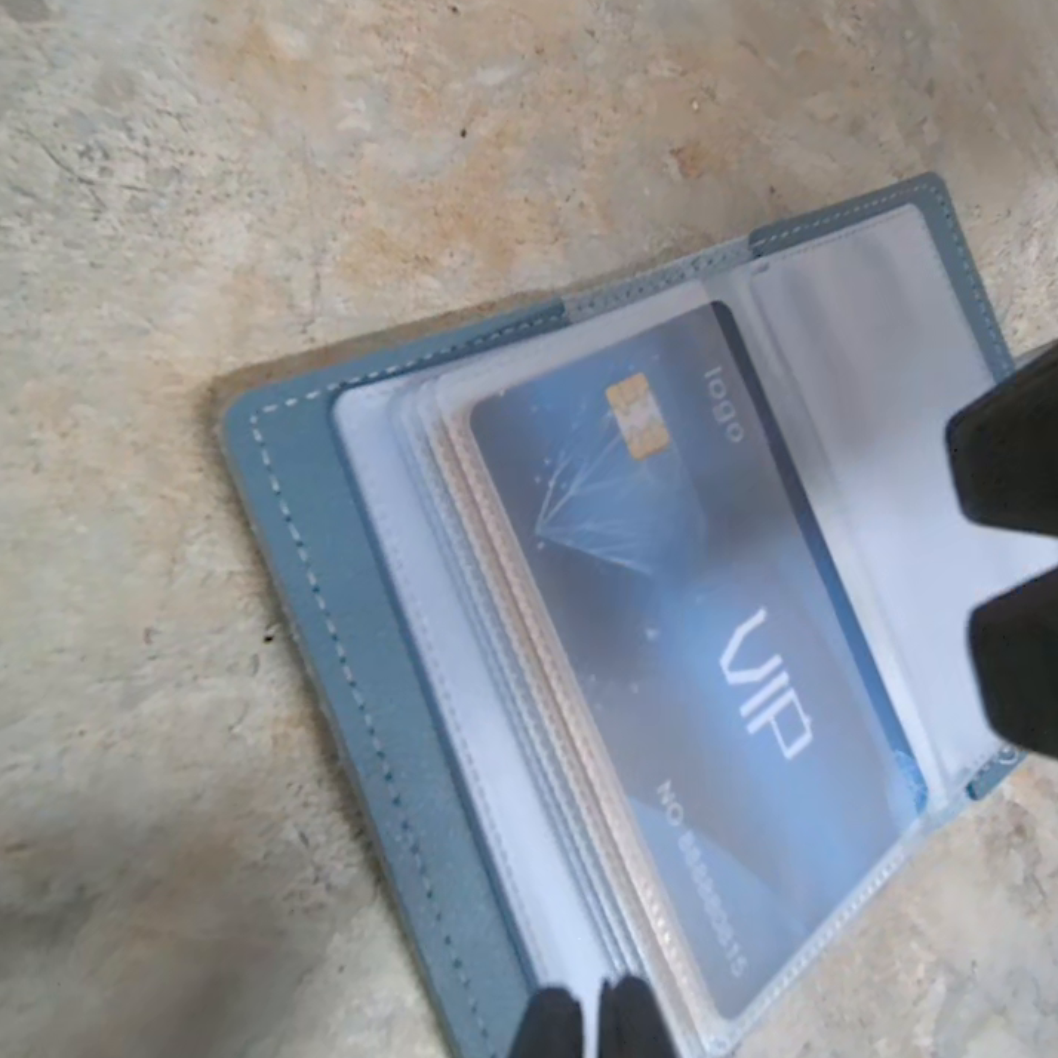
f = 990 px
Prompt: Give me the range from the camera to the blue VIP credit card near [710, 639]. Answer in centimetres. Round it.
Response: 15

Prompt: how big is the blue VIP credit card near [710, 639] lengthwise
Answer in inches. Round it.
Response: 3

